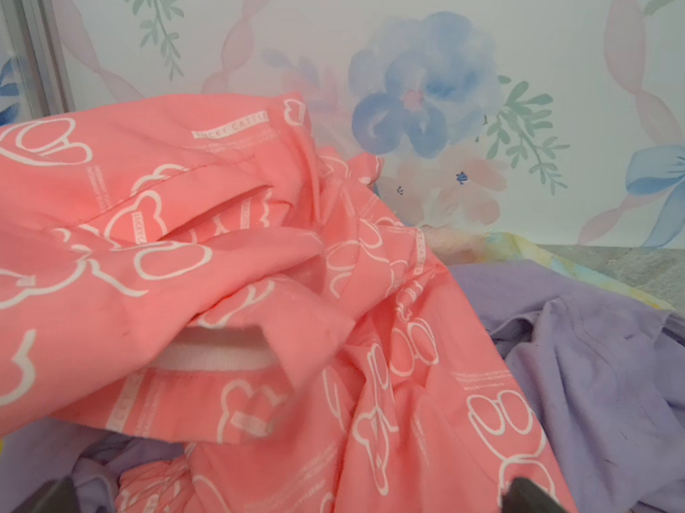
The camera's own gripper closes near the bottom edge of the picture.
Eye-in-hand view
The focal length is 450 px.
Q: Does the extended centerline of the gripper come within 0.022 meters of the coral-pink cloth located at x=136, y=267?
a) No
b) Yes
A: a) No
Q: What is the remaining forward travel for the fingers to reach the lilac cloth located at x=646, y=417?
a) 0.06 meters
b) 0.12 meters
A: b) 0.12 meters
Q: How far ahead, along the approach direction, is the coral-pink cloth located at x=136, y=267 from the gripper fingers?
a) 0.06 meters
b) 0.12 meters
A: a) 0.06 meters
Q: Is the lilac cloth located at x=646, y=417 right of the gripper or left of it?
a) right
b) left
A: a) right
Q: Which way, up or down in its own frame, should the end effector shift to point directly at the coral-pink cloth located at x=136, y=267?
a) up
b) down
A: a) up
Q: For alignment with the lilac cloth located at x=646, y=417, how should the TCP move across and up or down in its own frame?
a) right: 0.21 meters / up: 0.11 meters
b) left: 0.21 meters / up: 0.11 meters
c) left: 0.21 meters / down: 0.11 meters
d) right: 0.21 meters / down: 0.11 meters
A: d) right: 0.21 meters / down: 0.11 meters
